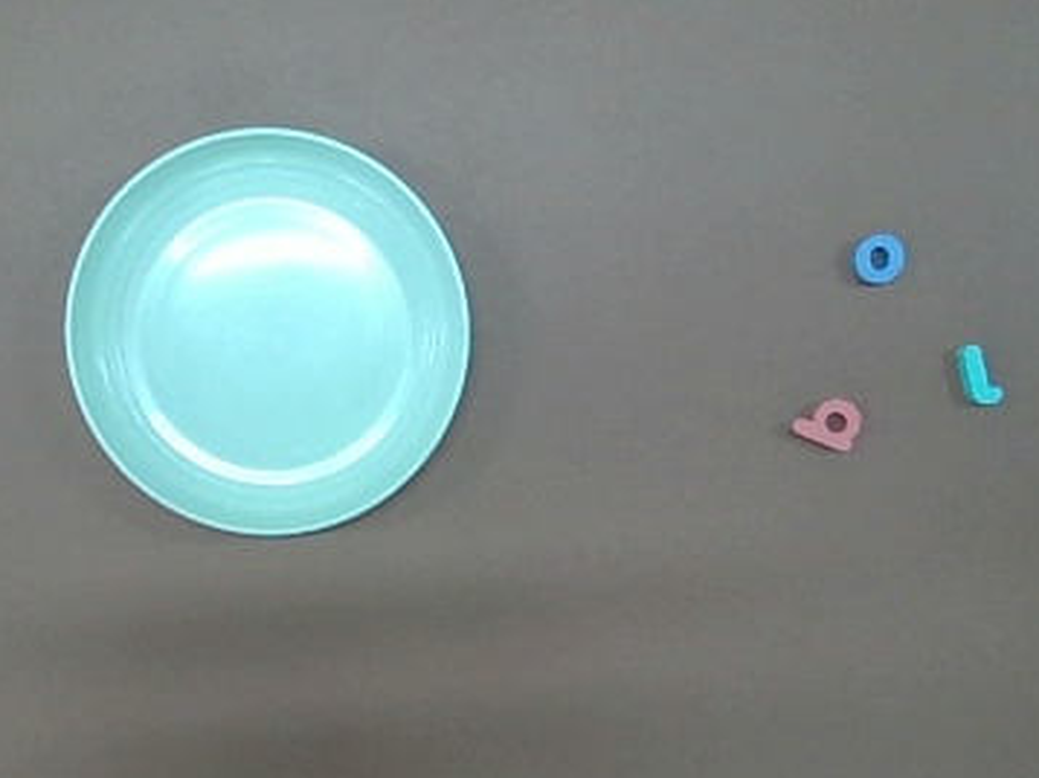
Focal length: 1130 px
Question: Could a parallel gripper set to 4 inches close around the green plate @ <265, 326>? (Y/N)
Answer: N.

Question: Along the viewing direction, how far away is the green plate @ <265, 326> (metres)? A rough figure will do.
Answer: Approximately 0.57 metres.

